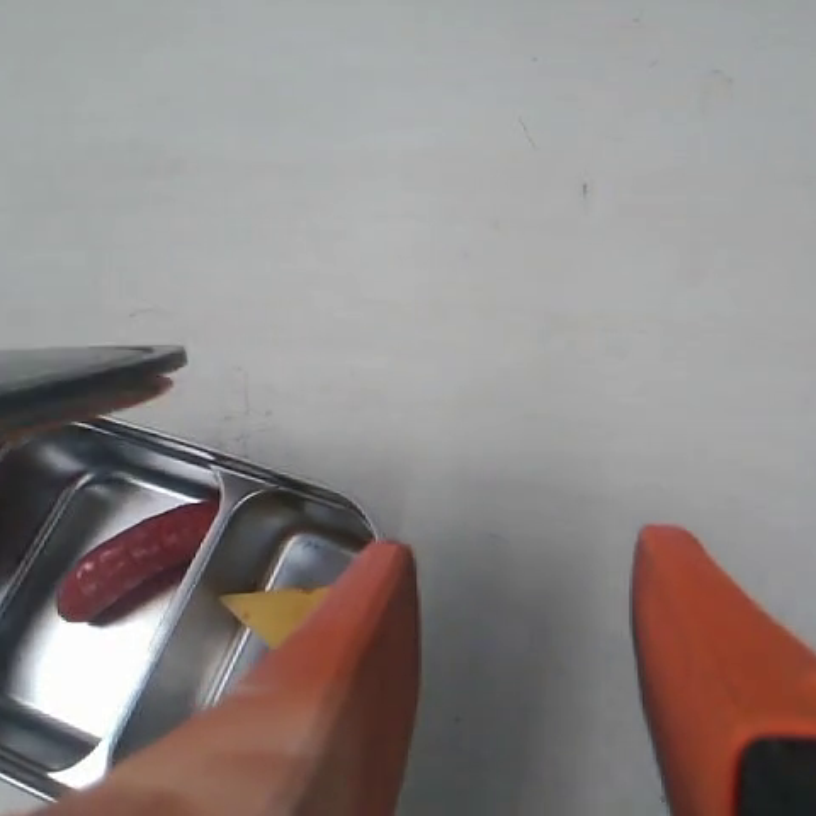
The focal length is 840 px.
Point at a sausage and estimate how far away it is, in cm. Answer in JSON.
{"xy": [162, 543], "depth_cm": 42.1}
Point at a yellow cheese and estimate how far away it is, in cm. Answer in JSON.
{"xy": [272, 612], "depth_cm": 41.3}
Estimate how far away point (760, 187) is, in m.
0.504
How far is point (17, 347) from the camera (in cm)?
51.7
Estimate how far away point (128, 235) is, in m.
0.547
